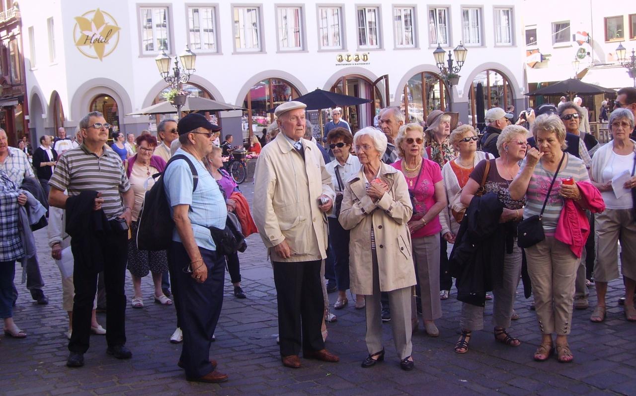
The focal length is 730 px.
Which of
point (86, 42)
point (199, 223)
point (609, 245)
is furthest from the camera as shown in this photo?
point (86, 42)

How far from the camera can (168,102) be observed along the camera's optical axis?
20031 mm

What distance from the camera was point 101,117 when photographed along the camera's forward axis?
19.5 ft

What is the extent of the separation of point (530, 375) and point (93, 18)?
25721 millimetres

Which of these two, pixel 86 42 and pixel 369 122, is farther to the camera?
pixel 369 122

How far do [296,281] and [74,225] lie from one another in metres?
1.74

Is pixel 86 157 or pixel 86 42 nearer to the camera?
pixel 86 157

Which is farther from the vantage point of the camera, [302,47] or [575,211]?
[302,47]

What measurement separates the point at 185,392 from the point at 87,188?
6.13 ft

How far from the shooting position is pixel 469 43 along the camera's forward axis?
35406 mm

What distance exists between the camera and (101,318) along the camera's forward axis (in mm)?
7289

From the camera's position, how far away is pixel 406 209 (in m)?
5.42

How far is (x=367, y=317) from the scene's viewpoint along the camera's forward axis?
5496mm

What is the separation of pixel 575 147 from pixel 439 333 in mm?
2298

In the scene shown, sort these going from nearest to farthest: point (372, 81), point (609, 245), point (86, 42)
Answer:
point (609, 245) < point (86, 42) < point (372, 81)

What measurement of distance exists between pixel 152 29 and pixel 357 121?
10079mm

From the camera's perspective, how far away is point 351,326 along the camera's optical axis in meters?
6.61

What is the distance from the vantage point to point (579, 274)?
6848 millimetres

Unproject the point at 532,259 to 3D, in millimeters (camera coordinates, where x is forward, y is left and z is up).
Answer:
(5461, -1593, -458)

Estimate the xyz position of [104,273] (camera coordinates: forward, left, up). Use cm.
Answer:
(582, 170, -60)

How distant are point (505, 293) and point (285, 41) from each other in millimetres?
26489

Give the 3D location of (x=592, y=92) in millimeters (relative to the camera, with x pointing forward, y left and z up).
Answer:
(19078, -7127, 2748)

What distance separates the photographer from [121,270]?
5.76m
